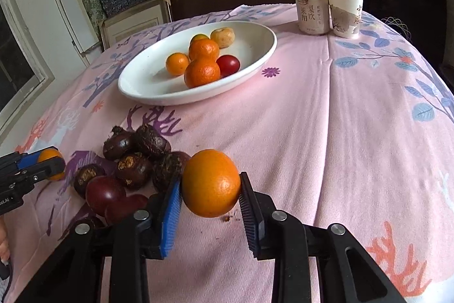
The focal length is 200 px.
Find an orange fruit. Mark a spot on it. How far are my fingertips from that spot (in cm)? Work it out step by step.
Where the fingertips would meet: pixel (212, 182), depth ≈ 12.9 cm
Orange fruit: pixel (210, 185), depth ≈ 10.0 cm
Ahead = object depth - fingertip depth = 10.0 - 12.9 = -2.9 cm
Right of the fingertips ≈ -0.1 cm
Down from the fingertips ≈ -0.7 cm
Total distance = √(ahead² + right² + down²) = √((-2.9)² + (-0.1)² + (-0.7)²) = 3.0 cm
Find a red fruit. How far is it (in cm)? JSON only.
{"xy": [104, 189], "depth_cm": 15.0}
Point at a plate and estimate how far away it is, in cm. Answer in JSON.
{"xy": [144, 81], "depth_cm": 31.8}
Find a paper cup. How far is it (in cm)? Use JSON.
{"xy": [346, 3], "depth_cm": 22.5}
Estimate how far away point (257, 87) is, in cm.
23.9
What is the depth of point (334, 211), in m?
0.11
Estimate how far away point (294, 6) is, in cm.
44.2
